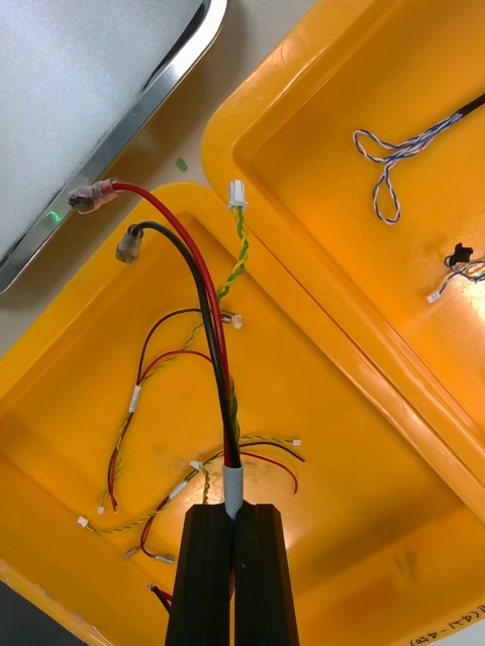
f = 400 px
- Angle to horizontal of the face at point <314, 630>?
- 89°.
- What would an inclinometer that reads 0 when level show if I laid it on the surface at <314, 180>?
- 5°.
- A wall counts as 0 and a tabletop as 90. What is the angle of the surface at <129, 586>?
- 2°.
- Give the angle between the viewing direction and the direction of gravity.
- 19°.
